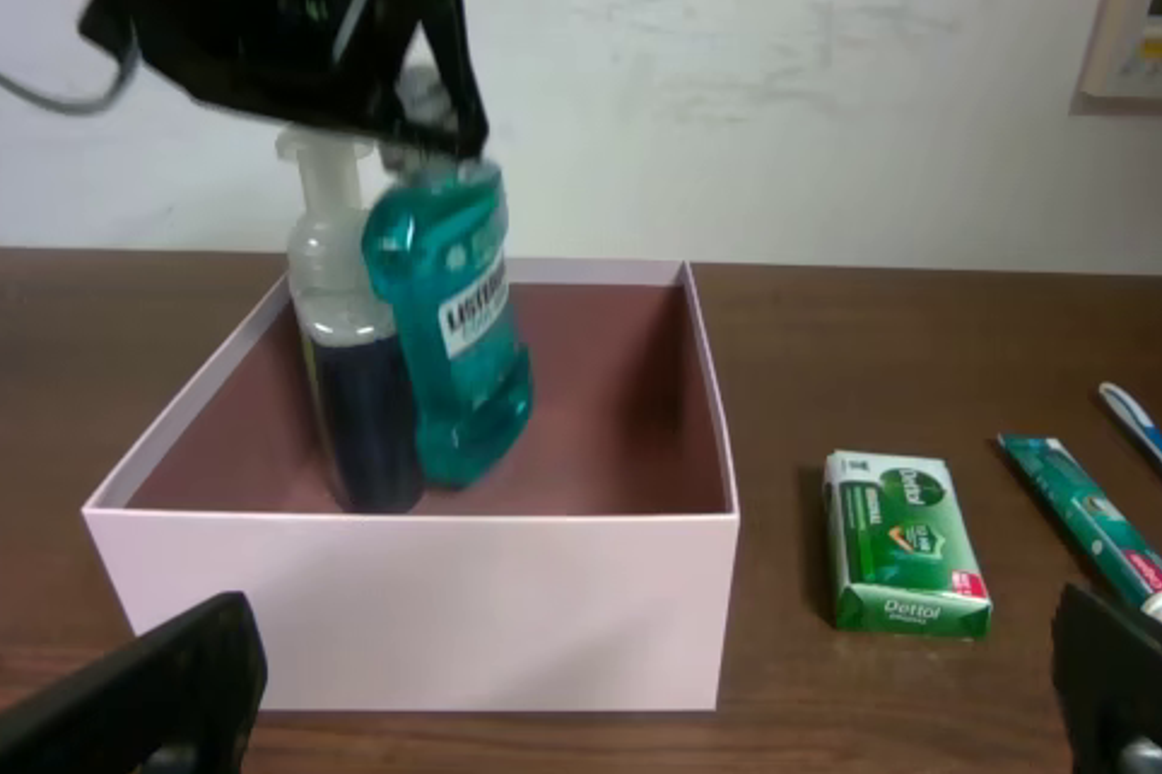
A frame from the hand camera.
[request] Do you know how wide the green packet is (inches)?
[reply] 2.2 in
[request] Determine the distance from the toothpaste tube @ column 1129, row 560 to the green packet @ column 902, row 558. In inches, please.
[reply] 3.9 in
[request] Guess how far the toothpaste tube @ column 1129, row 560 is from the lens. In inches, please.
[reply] 12.6 in
